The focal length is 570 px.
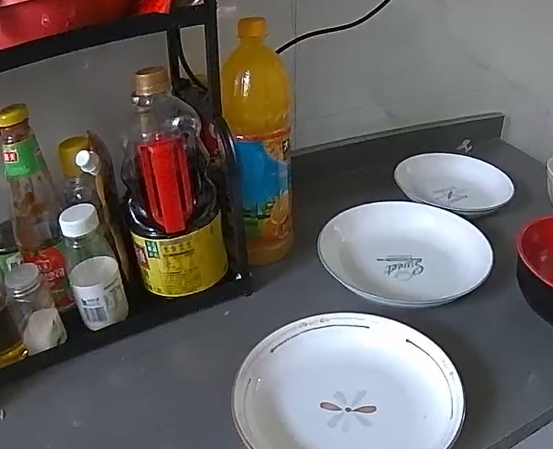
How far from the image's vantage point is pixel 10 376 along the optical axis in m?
0.540

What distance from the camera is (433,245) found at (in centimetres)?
68.8

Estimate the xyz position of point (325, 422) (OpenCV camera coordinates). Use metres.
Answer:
(0.041, 0.173, 0.471)

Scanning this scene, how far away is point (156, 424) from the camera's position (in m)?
0.490

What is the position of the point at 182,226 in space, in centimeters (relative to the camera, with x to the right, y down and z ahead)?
(-9.5, 0.0, 56.2)

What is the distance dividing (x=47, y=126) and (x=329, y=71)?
39.8 cm

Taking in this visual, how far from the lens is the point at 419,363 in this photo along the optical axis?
1.654ft

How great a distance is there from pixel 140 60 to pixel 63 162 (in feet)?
0.581

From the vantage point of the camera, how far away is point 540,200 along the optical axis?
80.5 centimetres

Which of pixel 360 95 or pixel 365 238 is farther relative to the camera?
pixel 360 95

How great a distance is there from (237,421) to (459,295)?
0.942 ft

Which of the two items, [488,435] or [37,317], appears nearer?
[488,435]

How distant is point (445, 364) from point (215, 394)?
0.718ft

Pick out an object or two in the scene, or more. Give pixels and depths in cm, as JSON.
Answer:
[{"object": "flower plate", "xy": [349, 401], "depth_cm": 48.9}]

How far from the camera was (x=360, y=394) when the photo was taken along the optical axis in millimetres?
495

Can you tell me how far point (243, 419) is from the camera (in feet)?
1.472

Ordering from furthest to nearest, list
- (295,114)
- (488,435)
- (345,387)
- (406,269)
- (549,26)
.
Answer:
1. (549,26)
2. (295,114)
3. (406,269)
4. (345,387)
5. (488,435)

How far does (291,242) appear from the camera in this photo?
2.288 ft
